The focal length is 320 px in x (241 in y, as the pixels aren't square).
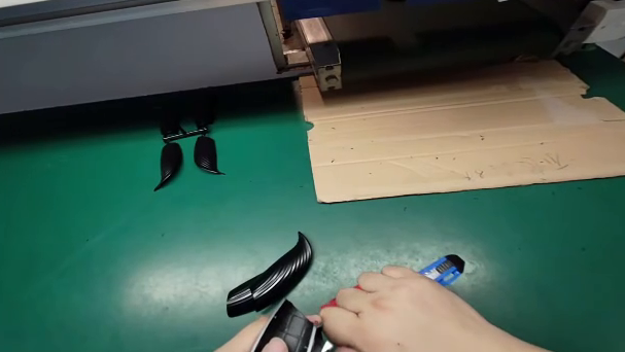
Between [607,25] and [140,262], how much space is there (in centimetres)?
86.9

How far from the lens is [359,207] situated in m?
0.492

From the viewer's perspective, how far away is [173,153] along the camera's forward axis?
0.579 meters

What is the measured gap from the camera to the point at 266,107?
0.615 m

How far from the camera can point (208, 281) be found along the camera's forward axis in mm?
473

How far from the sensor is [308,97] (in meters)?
0.614

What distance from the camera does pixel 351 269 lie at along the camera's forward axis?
0.459 m

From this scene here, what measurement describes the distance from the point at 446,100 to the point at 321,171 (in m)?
0.282

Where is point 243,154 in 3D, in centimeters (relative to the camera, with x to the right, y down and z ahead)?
(-11.8, -4.9, 56.3)

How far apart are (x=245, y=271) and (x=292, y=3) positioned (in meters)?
0.553

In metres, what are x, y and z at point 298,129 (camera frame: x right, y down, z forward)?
(-0.025, -0.109, 0.576)

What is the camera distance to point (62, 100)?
2.233 ft

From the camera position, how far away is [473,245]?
461mm

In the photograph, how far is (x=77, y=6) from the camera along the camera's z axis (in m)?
0.235

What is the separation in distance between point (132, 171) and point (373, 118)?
43.8 cm

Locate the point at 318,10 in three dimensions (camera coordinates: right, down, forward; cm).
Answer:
(1.5, -38.5, 50.1)
